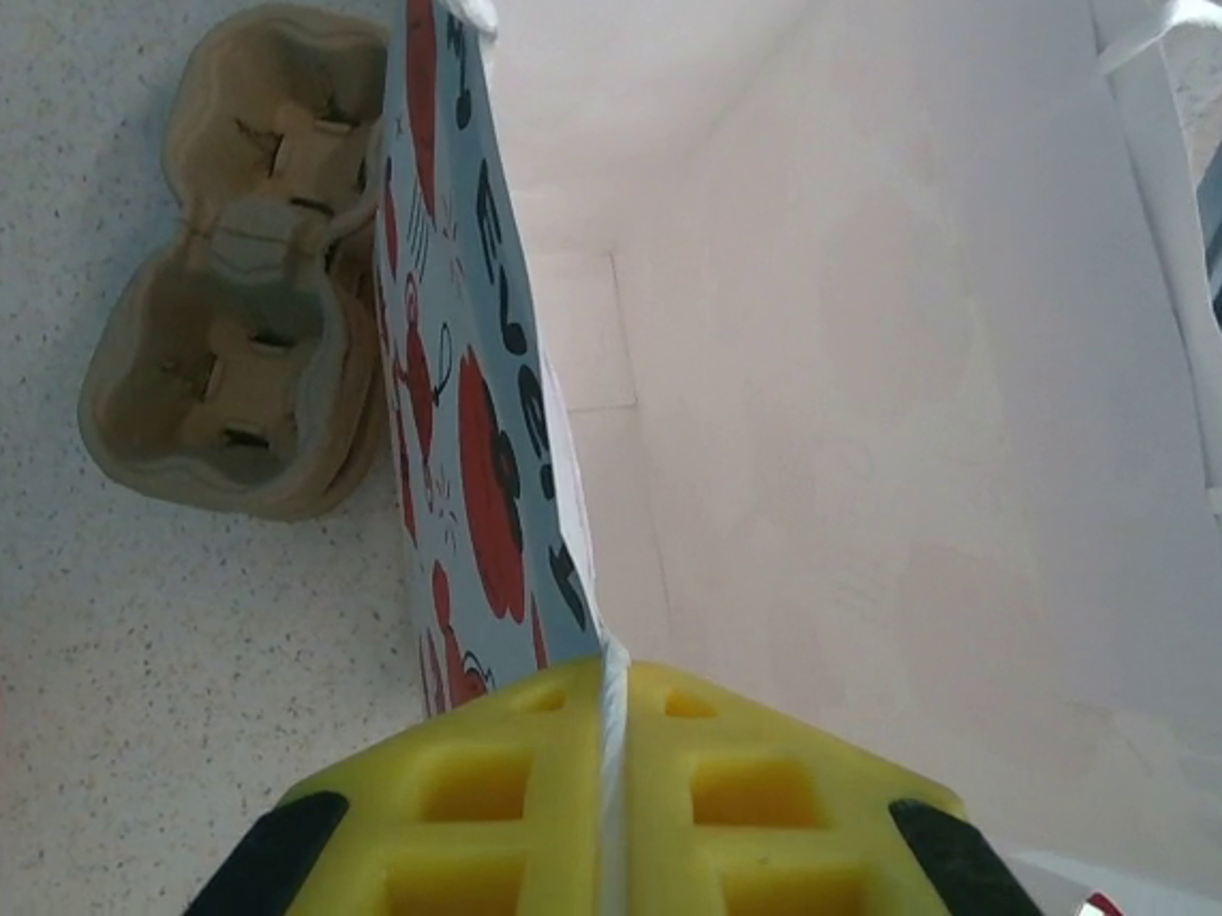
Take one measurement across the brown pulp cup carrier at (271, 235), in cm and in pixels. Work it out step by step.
Actual size ≈ 21.3 cm
Endpoints: (209, 507), (323, 13)
Size in pixels = √((323 - 209)² + (507 - 13)²) = 507 px
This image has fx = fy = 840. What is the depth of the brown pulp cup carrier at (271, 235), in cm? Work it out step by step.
Distance from the camera = focal length × actual size / size in pixels = 840 × 21.3 / 507 = 35.3 cm
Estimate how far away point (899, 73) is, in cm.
18.5
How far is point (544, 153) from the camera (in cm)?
25.9
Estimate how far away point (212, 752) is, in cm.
39.5
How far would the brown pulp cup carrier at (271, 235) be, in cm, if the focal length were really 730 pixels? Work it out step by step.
Distance from the camera = focal length × actual size / size in pixels = 730 × 21.3 / 507 = 30.7 cm
